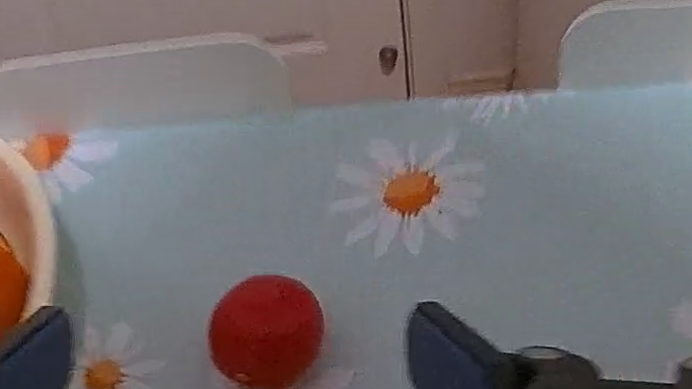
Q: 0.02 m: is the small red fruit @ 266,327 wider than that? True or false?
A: True
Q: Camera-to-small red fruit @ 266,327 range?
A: 0.199 m
